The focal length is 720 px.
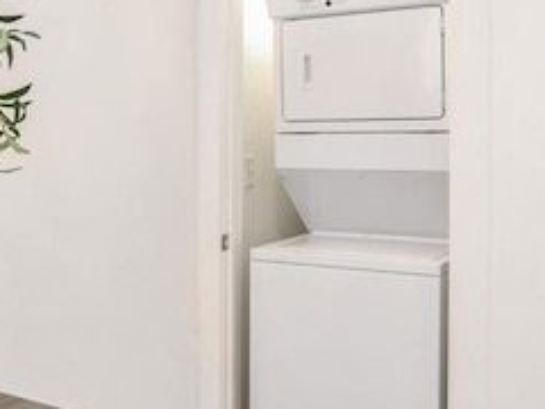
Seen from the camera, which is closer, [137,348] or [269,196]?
[137,348]

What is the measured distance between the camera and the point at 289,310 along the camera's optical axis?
2535 mm

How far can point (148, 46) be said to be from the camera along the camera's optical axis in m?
2.31

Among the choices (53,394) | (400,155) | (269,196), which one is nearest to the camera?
(53,394)

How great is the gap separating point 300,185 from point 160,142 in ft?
2.35

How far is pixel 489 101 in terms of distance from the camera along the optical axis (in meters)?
1.99

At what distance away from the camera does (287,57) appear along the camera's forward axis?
2.57 metres

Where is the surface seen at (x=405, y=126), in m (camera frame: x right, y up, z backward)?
(0.44, 0.26, -2.39)

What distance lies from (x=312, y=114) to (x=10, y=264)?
46.2 inches

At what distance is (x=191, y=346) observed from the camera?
262 centimetres

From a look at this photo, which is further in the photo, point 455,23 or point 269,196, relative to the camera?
point 269,196

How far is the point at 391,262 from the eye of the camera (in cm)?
235

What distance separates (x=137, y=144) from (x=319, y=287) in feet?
2.57

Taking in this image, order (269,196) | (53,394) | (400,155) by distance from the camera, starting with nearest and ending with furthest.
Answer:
(53,394) < (400,155) < (269,196)

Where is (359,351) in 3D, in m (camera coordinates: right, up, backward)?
(0.28, -0.48, -2.42)

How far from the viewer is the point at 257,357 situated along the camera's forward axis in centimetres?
262

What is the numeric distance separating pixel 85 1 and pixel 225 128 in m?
0.72

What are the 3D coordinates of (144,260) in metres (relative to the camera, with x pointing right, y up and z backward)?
(-0.42, -0.18, -2.34)

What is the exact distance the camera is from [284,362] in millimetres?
2560

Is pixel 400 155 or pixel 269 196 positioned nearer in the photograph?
pixel 400 155

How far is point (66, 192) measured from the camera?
2009 millimetres

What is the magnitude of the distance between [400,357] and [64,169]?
121cm

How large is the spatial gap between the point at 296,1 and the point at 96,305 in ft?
4.06
